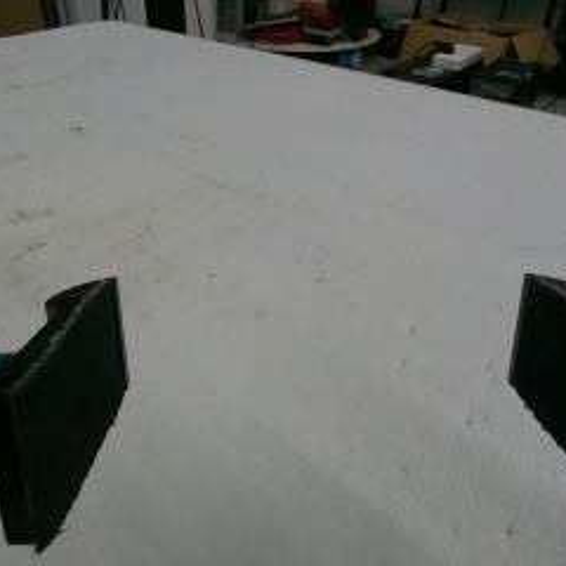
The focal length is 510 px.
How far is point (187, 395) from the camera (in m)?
0.163
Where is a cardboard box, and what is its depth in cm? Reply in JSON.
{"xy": [515, 41], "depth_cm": 208.2}
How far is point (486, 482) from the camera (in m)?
0.140
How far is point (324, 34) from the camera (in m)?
2.690
